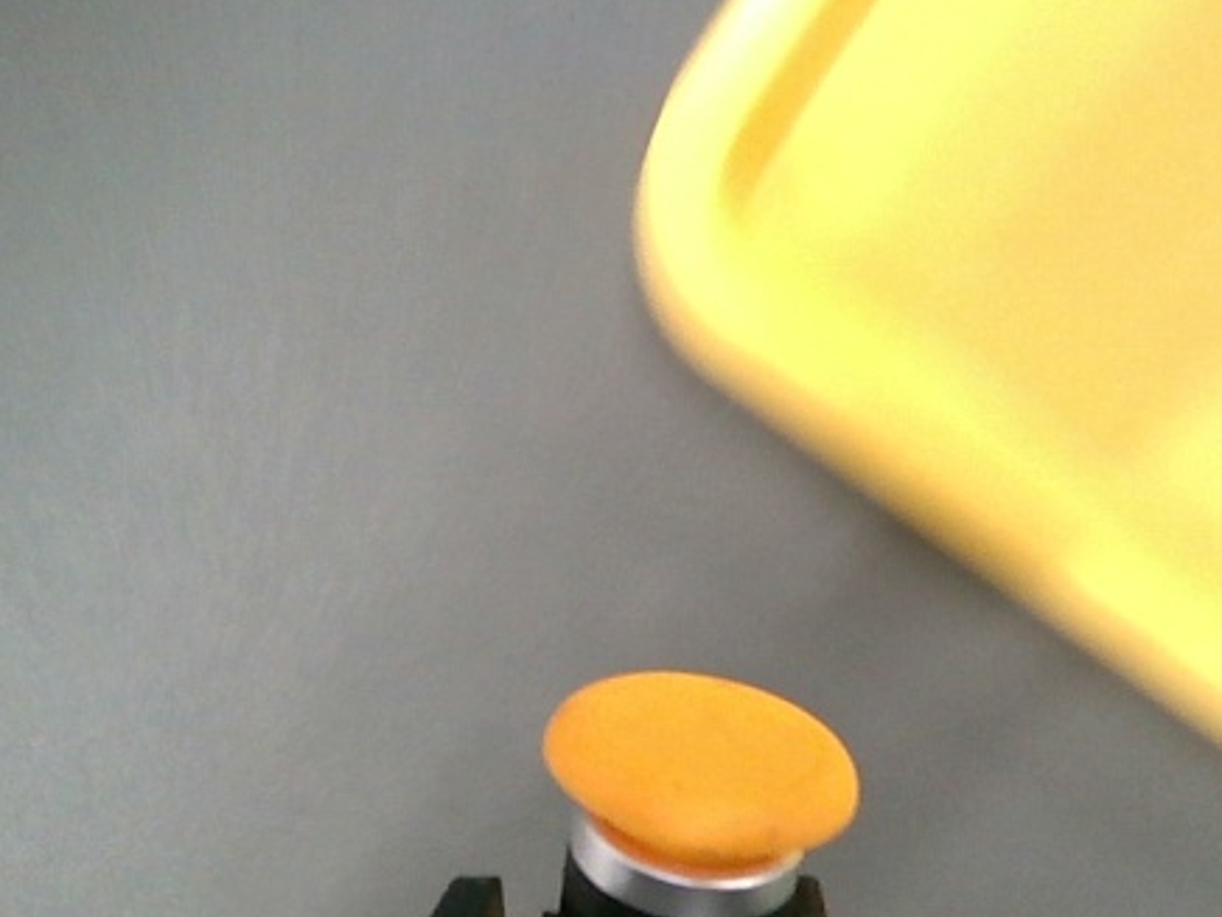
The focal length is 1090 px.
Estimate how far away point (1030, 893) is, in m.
0.31
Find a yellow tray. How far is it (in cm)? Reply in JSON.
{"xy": [1130, 228], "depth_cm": 24.1}
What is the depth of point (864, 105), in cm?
23.0
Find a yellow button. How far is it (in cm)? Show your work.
Position in the image: (702, 775)
Edge pixels: (545, 758), (855, 789)
Apparent size = √((855 - 545)² + (789 - 758)²) = 312 px
True size ≈ 3.8 cm
Depth = focal length × true size / apparent size = 1090 × 3.8 / 312 = 13.3 cm
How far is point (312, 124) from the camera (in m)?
0.23
